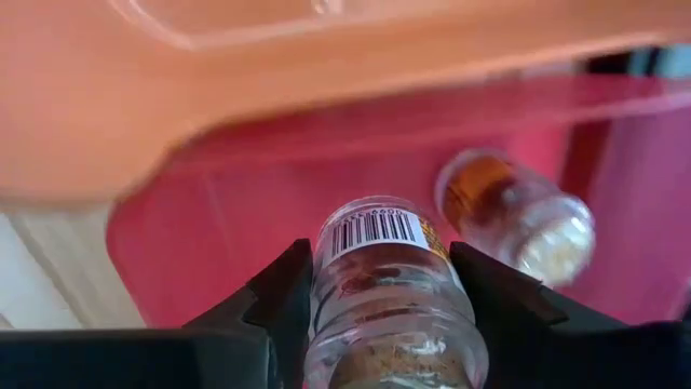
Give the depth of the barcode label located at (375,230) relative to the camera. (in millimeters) ~90mm
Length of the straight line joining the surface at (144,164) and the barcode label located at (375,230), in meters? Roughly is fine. ~0.10m
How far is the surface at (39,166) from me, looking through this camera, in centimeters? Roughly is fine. ~13cm
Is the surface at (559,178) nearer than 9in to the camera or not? yes
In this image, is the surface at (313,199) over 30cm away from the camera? no
